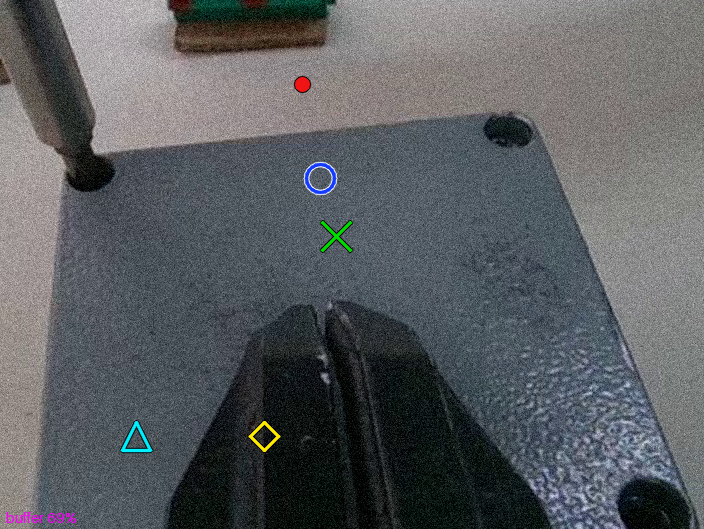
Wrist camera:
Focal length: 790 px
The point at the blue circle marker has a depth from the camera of 0.125 m.
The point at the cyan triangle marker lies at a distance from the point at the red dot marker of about 0.131 m.
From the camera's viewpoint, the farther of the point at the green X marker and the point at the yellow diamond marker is the point at the green X marker.
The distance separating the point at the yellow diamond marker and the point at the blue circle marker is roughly 0.063 m.
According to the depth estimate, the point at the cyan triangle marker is 0.097 m from the camera.
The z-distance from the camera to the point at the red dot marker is 0.207 m.
